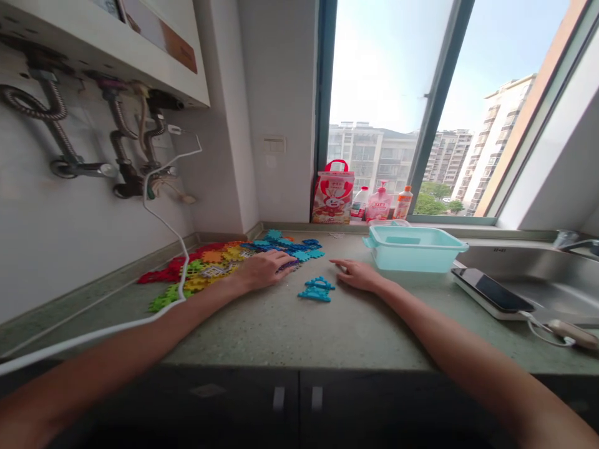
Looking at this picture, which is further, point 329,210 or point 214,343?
point 329,210

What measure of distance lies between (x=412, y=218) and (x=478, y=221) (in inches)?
12.45

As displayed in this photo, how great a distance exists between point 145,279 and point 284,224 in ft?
1.630

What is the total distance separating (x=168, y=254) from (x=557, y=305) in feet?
4.286

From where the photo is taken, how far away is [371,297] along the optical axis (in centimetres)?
41.6

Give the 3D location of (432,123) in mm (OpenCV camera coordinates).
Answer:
(515, -516, 675)

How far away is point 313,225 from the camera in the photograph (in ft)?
2.831

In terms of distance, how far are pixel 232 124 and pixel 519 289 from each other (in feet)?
4.299

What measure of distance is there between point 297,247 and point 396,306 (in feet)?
1.269

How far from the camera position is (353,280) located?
437mm

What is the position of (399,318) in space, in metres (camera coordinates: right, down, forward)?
(0.194, 0.241, 0.353)

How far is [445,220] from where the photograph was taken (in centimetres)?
97.4

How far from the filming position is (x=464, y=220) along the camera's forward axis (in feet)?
3.074

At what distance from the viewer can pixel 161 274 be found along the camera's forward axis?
0.555 meters

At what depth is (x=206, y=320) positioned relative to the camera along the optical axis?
388 mm

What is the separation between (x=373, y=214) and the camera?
83.2cm

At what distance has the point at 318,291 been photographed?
412 millimetres

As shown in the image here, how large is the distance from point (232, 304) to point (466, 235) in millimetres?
1117

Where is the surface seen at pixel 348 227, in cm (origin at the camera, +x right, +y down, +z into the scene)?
(22.0, 2.0, 82.1)
